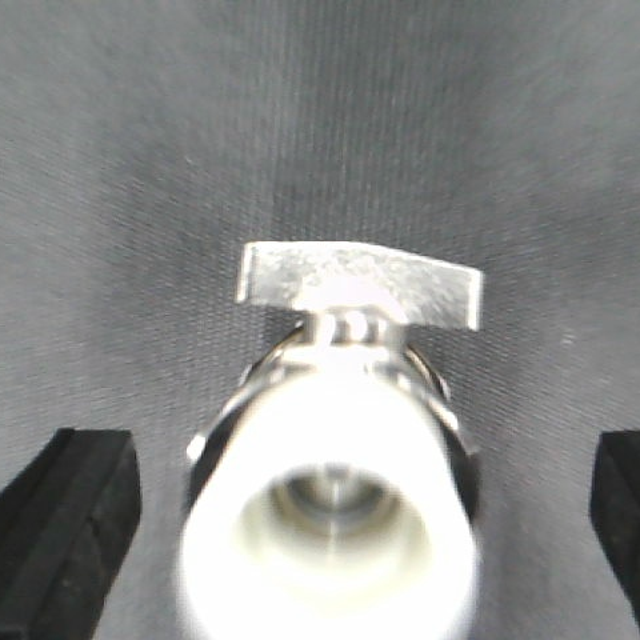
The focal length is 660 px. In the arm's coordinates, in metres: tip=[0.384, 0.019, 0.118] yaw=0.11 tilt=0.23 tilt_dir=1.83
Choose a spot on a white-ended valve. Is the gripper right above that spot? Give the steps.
White-ended valve: pixel (331, 532)
Spot straight below the gripper: (366, 463)
Offset right in the picture ≈ -0.007 m
Offset up in the picture ≈ -0.020 m
Picture right, in the arm's axes = (cos(yaw), sin(yaw)) = (cos(0.11), sin(0.11)) = (0.994, 0.110)
Picture up, in the arm's axes = (-sin(yaw), cos(yaw)) = (-0.110, 0.994)
Move = offset right × picture right + offset up × picture up = -0.007 × (0.994, 0.110) + (-0.020) × (-0.110, 0.994) = (-0.005, -0.021) m
New position = tip + move = (0.384, 0.019) + (-0.005, -0.021) = (0.379, -0.002) m
Distance to move = √((-0.005)² + (-0.021)²) = 0.022 m
Lined up (within 0.02 m)? 0.022 ≥ 0.02, so no
